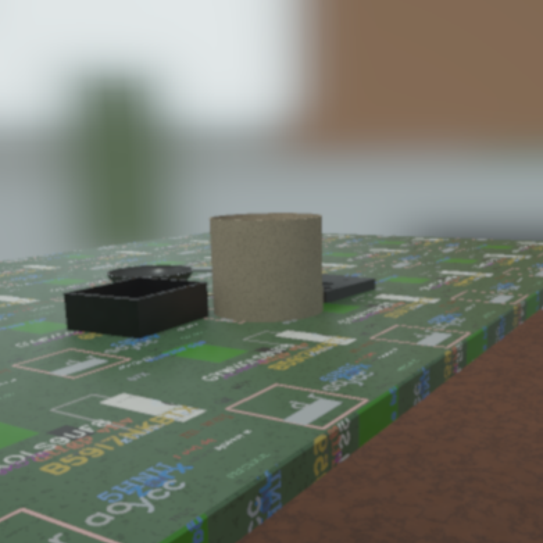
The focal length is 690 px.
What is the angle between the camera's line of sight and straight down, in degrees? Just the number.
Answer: 82
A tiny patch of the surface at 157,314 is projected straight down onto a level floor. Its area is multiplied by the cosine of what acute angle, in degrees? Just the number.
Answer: 90
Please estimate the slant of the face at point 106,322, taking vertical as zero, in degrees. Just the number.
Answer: 0
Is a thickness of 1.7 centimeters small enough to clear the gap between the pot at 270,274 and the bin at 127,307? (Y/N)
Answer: N.
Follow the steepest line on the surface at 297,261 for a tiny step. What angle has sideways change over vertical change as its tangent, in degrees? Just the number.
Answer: 0
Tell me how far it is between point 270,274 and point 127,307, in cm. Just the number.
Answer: 16.3
